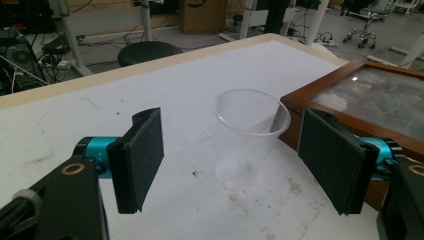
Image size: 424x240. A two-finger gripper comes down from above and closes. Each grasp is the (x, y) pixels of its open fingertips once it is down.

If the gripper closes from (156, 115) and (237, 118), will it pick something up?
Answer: No

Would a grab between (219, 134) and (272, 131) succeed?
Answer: No

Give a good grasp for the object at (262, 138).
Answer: [[203, 120], [291, 143]]

